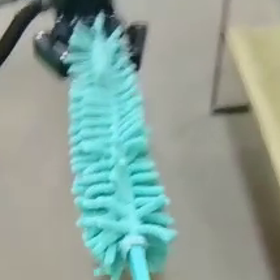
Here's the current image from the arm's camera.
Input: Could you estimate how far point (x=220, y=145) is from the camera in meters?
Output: Depth: 0.708 meters.
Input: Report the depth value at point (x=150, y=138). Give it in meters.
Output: Around 0.733 meters.
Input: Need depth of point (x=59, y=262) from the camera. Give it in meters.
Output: 0.596 meters from the camera.
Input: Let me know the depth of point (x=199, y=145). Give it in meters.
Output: About 0.710 meters from the camera.
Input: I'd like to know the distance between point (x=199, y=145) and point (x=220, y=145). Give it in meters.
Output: roughly 0.032 meters
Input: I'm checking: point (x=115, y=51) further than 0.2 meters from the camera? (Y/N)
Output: Y
